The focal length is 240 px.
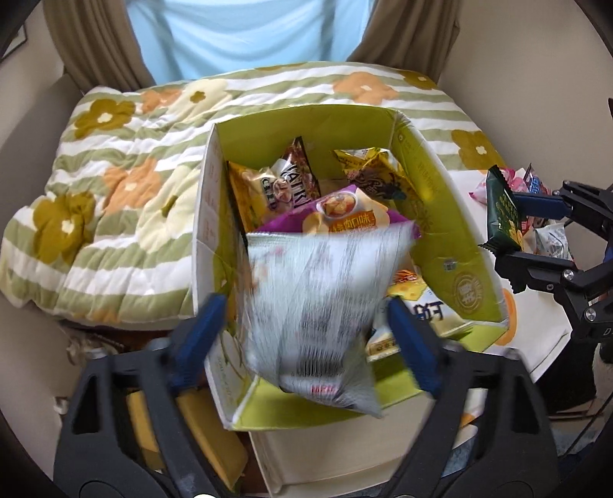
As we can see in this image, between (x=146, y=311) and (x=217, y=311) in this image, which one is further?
(x=146, y=311)

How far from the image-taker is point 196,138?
2.324 feet

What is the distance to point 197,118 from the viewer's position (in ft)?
2.474

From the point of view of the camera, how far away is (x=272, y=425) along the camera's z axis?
0.119 m

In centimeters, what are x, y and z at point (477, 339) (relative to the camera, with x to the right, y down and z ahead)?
(15.8, 9.7, 16.0)

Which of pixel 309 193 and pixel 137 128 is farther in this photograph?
pixel 137 128

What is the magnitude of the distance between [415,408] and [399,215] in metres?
0.240

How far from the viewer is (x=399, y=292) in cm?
20.7

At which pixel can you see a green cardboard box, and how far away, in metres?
[429,199], 0.260 metres

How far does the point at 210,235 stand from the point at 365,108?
254mm

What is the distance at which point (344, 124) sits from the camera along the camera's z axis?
29.7cm

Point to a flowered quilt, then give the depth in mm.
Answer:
(115, 199), 556 mm

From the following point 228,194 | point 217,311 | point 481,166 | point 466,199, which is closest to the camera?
point 217,311

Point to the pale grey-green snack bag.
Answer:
(318, 306)

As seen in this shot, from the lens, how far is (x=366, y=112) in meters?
0.286

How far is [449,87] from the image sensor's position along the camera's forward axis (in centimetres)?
100.0

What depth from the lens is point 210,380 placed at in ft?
0.421

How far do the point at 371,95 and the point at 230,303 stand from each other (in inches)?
38.73

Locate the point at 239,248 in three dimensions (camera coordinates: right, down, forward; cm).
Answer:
(-8.5, 1.7, 29.3)

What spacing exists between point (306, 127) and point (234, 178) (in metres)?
0.116
